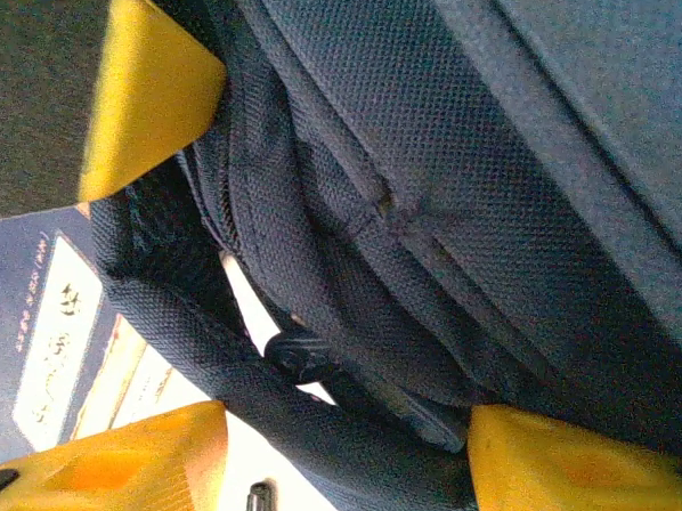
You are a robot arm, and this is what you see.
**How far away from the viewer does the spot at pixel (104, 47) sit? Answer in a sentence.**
The spot at pixel (104, 47) appears at a camera distance of 62 mm.

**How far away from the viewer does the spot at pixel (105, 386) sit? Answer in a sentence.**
The spot at pixel (105, 386) appears at a camera distance of 168 mm.

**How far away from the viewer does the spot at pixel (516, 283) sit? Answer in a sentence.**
The spot at pixel (516, 283) appears at a camera distance of 73 mm.

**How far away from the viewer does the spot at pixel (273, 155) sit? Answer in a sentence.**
The spot at pixel (273, 155) appears at a camera distance of 88 mm.

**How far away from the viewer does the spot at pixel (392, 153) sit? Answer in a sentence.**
The spot at pixel (392, 153) appears at a camera distance of 72 mm.

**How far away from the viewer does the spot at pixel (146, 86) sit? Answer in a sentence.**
The spot at pixel (146, 86) appears at a camera distance of 70 mm.

